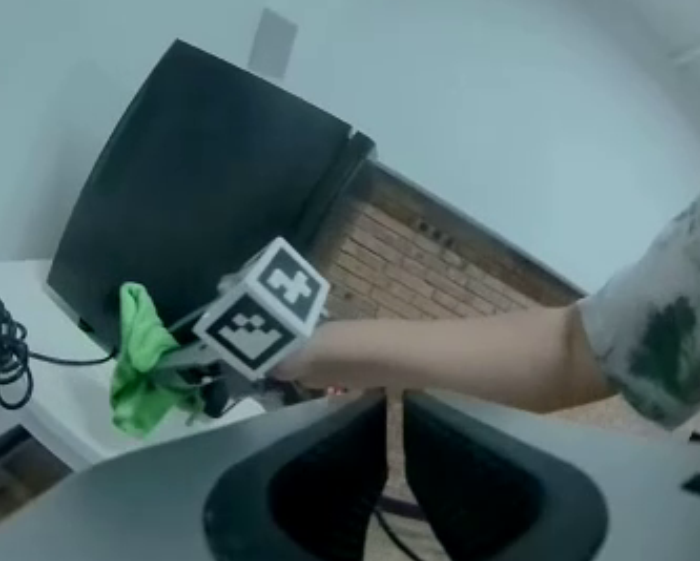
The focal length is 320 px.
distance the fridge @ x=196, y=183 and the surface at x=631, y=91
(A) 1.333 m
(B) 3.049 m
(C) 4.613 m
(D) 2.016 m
(D) 2.016 m
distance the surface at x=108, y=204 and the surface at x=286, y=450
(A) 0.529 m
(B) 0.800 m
(A) 0.529 m
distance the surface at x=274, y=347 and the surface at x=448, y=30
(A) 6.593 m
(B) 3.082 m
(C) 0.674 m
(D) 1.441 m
(D) 1.441 m
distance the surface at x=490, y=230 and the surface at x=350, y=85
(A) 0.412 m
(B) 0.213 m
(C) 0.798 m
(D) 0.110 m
(C) 0.798 m
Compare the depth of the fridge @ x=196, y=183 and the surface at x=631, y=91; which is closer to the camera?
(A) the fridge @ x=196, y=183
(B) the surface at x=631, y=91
(A) the fridge @ x=196, y=183
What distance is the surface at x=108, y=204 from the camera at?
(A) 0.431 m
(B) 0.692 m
(A) 0.431 m
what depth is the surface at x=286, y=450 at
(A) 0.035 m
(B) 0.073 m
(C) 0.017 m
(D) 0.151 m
(B) 0.073 m
